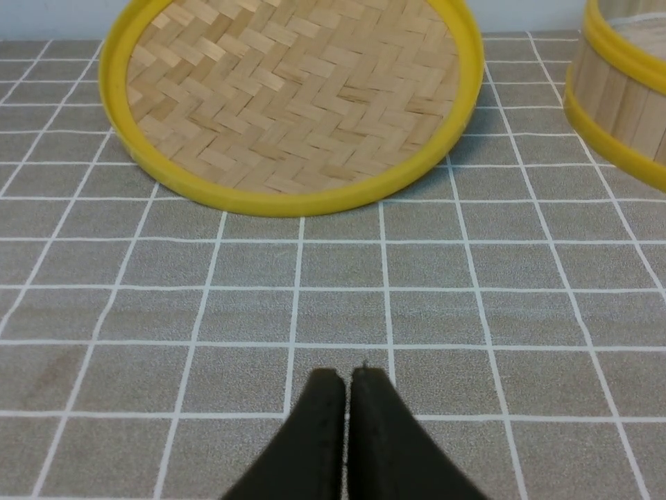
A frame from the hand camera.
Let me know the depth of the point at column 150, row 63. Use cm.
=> 43.3
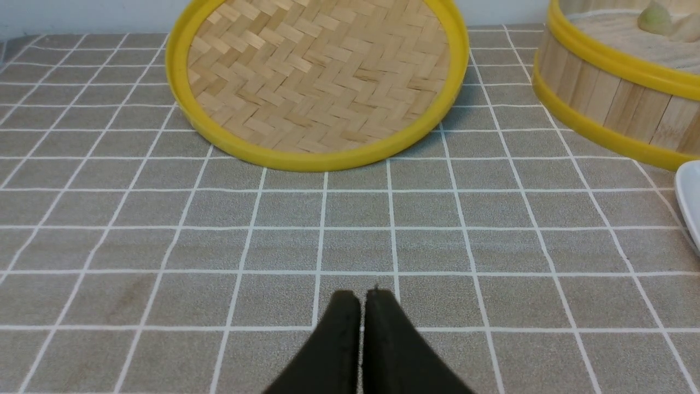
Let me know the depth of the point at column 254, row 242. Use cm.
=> 31.5
